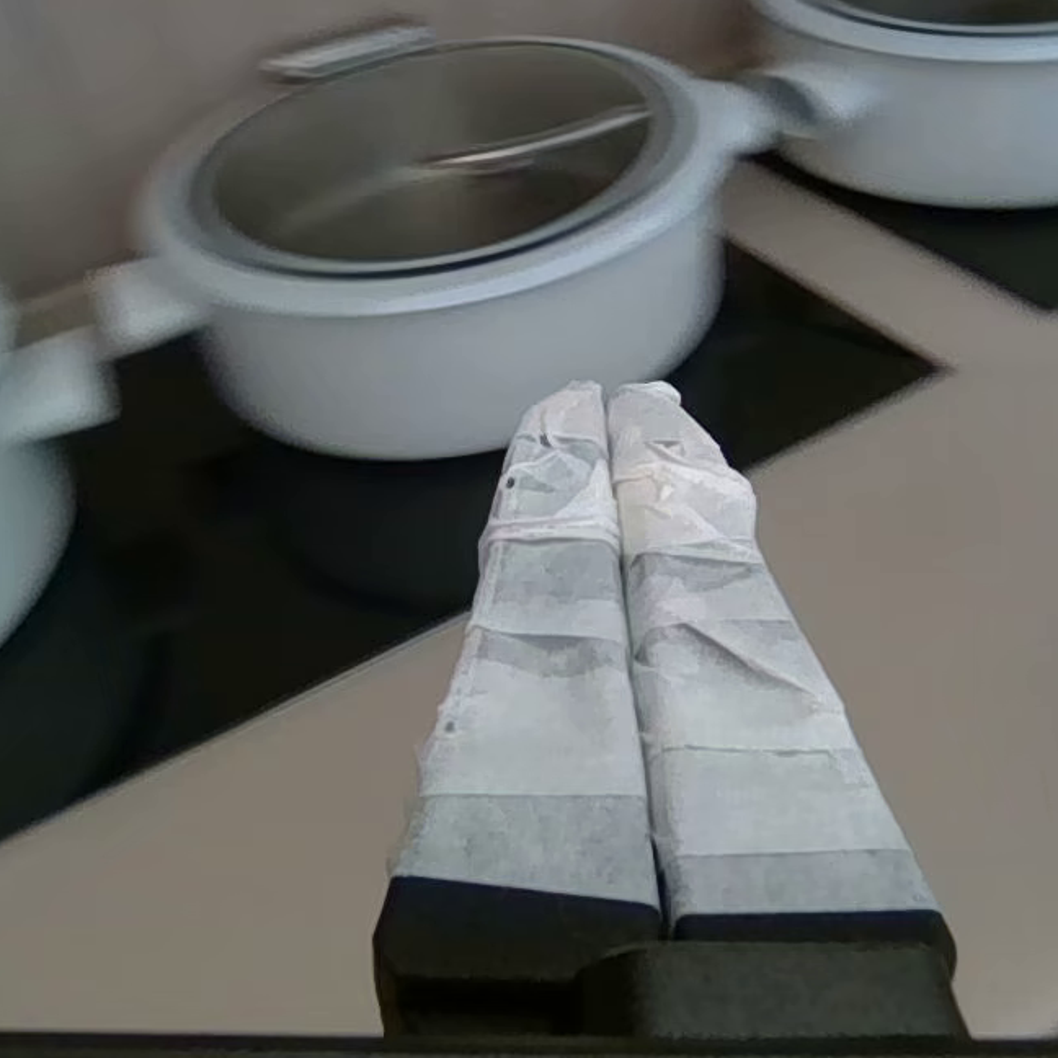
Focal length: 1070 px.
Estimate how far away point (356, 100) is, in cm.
74.5
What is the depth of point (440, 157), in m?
0.763
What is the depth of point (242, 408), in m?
0.648
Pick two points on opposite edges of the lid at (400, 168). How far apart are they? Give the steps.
True span ≈ 28.9 cm
Opposite edges: (191, 224), (666, 97)
Span in pixels = √((666 − 191)² + (224 − 97)²) = 492 px
